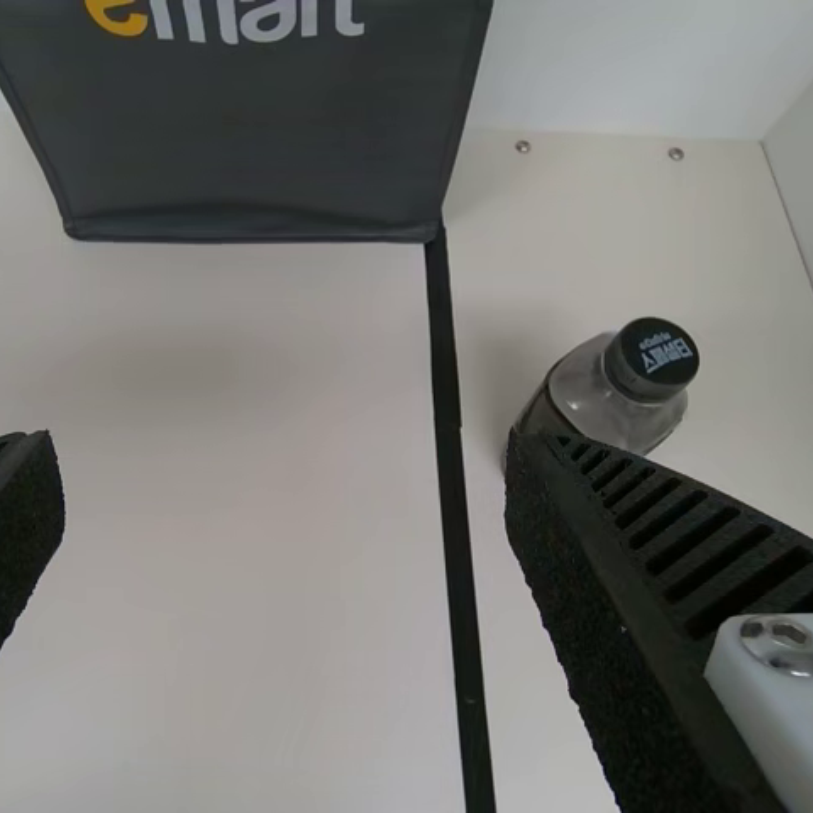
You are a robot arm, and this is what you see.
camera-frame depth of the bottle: 0.318 m.
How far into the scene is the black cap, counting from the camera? 0.310 m.
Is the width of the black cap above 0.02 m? Yes.
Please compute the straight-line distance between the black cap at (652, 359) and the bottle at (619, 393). 0.022 m.
